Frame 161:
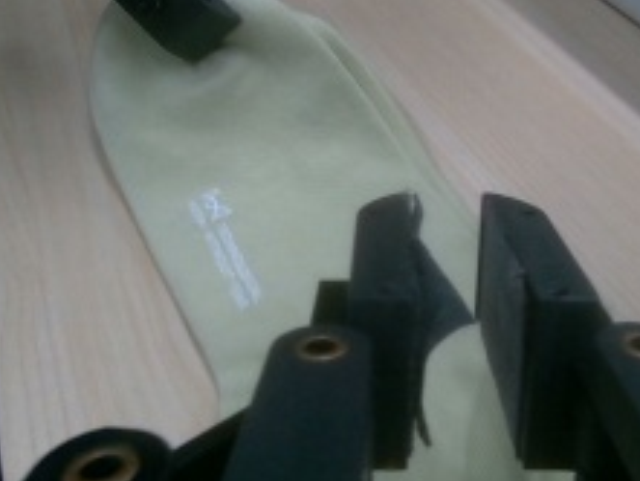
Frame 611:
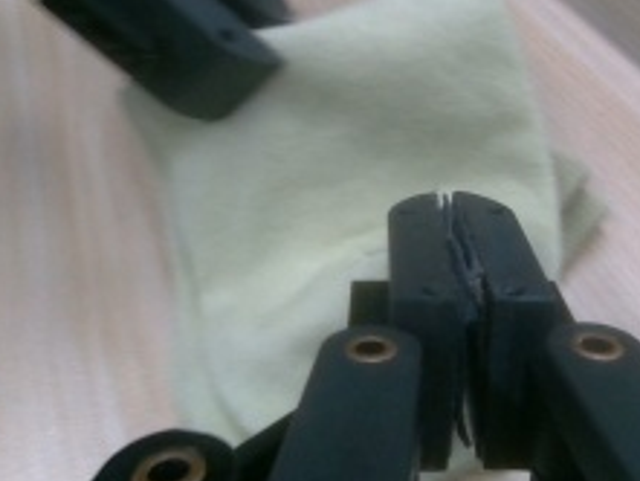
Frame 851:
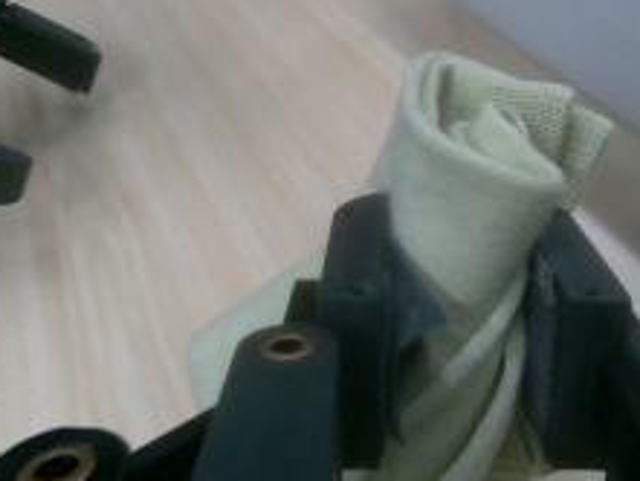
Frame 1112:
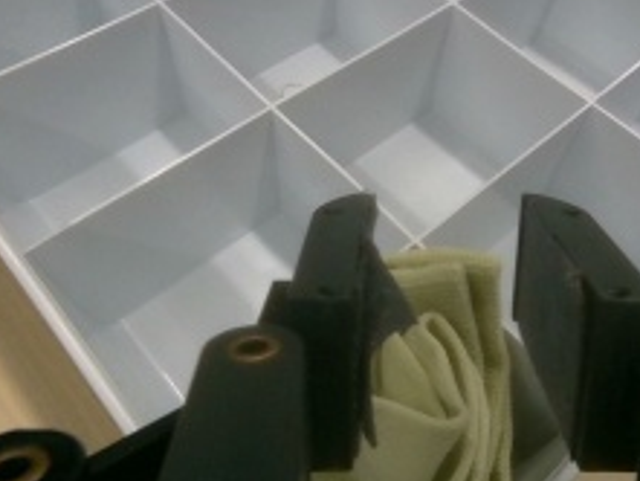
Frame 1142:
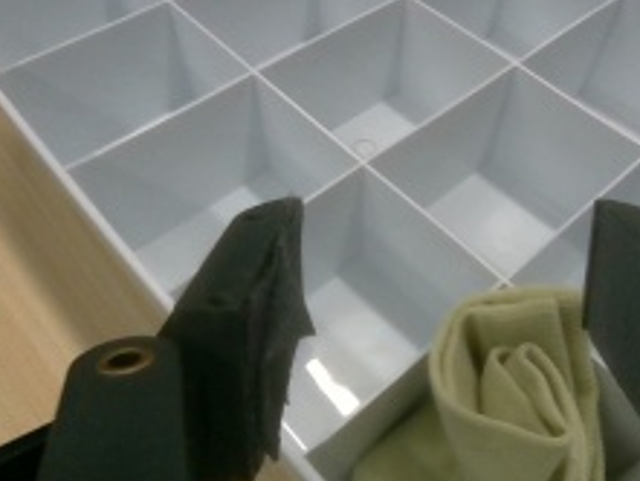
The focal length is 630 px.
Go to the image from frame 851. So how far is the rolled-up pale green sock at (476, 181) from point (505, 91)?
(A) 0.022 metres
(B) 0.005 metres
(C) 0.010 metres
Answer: (A) 0.022 metres
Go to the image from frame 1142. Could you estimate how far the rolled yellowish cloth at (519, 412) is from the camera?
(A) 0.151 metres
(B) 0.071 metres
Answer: (A) 0.151 metres
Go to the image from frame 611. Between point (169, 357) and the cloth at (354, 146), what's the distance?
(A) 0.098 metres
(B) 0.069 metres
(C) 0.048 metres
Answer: (B) 0.069 metres
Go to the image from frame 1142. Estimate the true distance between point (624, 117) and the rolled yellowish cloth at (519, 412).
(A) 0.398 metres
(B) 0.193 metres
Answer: (B) 0.193 metres
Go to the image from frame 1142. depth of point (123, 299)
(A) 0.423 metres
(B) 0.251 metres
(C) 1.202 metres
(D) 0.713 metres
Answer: (B) 0.251 metres
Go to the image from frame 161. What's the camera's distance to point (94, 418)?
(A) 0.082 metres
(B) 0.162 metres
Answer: (B) 0.162 metres
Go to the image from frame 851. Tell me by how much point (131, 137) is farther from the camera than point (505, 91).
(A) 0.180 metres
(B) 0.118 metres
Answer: (A) 0.180 metres
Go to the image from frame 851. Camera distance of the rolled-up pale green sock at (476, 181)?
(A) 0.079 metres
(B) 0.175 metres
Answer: (A) 0.079 metres
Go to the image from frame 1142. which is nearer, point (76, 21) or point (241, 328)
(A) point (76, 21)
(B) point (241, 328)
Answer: (B) point (241, 328)
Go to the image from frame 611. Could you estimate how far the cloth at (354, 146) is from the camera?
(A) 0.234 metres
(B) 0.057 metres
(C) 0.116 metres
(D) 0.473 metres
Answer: (C) 0.116 metres
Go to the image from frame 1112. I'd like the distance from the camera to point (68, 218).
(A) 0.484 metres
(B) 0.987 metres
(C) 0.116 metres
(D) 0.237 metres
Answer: (D) 0.237 metres
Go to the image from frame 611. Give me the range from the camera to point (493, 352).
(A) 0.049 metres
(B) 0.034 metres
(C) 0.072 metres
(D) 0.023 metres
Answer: (C) 0.072 metres
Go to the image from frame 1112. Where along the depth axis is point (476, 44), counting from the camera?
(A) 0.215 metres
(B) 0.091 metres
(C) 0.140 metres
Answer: (A) 0.215 metres
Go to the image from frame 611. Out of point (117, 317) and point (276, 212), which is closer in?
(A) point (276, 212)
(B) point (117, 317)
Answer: (A) point (276, 212)
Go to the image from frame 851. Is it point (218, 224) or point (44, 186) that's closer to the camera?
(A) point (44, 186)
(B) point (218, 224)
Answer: (B) point (218, 224)
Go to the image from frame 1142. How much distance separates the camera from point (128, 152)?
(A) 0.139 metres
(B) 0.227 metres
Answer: (B) 0.227 metres
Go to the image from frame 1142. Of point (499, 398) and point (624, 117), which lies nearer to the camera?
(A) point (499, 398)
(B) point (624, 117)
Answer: (A) point (499, 398)
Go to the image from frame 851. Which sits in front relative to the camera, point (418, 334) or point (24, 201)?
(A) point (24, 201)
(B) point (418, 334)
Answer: (B) point (418, 334)
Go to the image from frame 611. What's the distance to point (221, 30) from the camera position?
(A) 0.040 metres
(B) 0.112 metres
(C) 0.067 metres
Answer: (B) 0.112 metres
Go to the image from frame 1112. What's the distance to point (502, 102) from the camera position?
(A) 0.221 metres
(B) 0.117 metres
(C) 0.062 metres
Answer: (A) 0.221 metres
